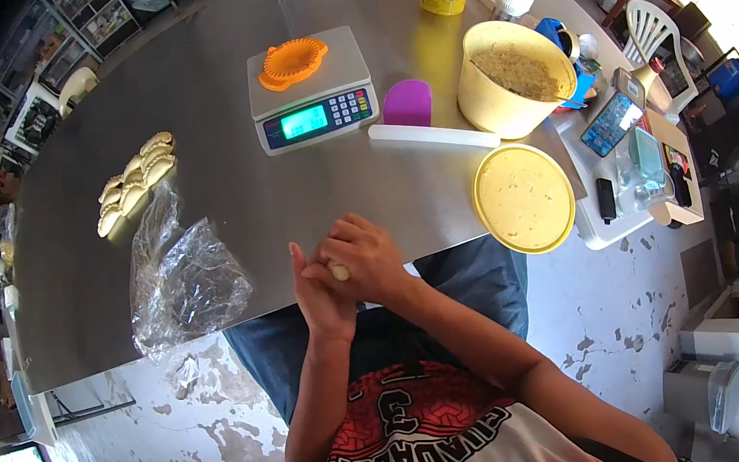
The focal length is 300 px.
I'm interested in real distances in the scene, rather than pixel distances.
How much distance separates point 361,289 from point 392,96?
1.190 feet

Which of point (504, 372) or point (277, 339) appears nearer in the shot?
point (504, 372)

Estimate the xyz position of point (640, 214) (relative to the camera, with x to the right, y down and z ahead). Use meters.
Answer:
(0.632, -0.060, 0.489)

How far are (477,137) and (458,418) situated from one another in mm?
451

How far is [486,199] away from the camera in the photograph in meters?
0.466

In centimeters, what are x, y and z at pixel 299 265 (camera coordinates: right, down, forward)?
(-8.0, 3.8, 33.1)

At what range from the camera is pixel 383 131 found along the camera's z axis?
496mm

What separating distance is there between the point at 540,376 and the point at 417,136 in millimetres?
419

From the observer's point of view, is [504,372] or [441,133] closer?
[504,372]

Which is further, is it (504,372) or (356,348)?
(356,348)

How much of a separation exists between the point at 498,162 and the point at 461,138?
0.249 ft

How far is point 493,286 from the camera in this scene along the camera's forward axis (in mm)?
474

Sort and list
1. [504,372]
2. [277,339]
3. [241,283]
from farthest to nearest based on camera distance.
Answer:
[277,339] → [241,283] → [504,372]

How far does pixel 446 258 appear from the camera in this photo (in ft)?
1.855

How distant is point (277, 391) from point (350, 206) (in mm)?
1206

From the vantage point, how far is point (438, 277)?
55.9 cm

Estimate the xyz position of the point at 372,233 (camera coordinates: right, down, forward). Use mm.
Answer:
(4, 3, 337)

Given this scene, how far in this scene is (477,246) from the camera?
526 mm

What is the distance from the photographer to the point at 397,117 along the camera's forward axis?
50.8 centimetres

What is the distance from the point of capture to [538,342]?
1.189 m

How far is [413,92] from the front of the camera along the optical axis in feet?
1.655

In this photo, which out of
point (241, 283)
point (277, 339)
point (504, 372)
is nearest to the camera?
point (504, 372)

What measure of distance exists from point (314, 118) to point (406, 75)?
0.878 feet
